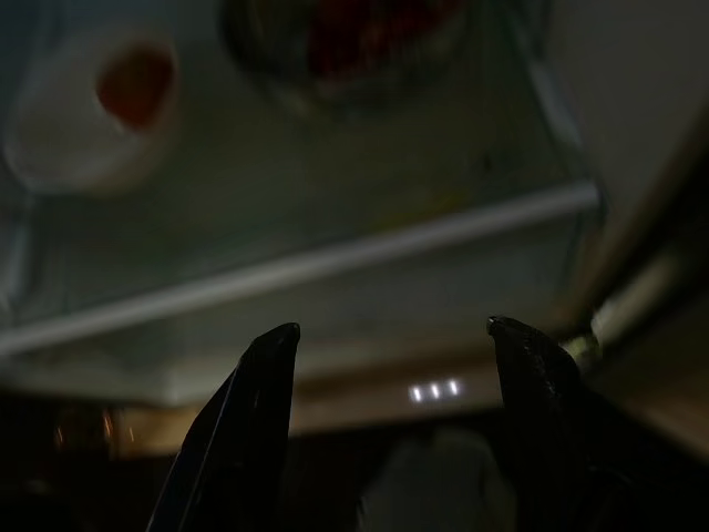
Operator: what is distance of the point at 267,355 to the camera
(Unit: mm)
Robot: It's about 91 mm away.
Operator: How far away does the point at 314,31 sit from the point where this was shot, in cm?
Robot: 29.1 cm from the camera.
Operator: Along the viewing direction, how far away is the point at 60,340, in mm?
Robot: Approximately 304 mm.
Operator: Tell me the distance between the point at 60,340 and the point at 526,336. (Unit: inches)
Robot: It's about 12.7 in.
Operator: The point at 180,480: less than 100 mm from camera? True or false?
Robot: true
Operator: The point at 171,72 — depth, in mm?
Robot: Roughly 311 mm.
